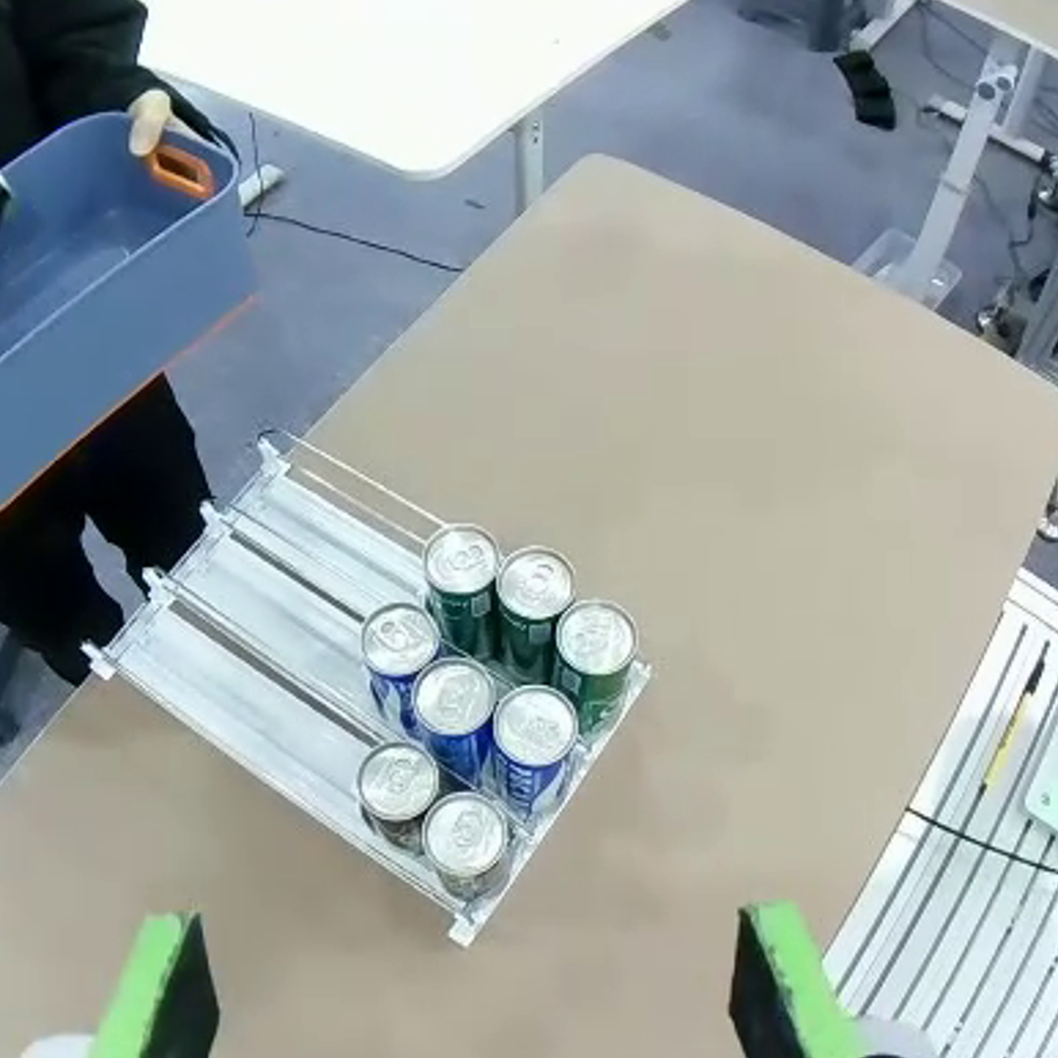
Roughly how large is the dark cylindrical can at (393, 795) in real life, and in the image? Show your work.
Actual span: about 5.9 cm
Edges: (382, 834), (409, 745)
Apparent span = sqrt((409 - 382)^2 + (834 - 745)^2) = 93 px
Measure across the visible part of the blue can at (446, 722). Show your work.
Actual span: about 4.3 cm
Edges: (417, 722), (489, 722)
Apparent span = 489 - 417 = 72 px
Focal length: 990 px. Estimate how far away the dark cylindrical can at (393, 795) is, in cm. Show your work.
Distance = focal length * actual span / apparent span = 990 * 5.9 / 93 = 62.8 cm
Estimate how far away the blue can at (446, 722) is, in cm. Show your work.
Distance = focal length * actual span / apparent span = 990 * 4.3 / 72 = 59.1 cm
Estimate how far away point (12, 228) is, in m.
0.629
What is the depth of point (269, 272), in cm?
219.1
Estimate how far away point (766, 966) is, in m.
0.135
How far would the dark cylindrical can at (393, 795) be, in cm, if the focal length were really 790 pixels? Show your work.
Distance = focal length * actual span / apparent span = 790 * 5.9 / 93 = 50.1 cm
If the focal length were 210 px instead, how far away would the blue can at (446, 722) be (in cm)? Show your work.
Distance = focal length * actual span / apparent span = 210 * 4.3 / 72 = 12.5 cm
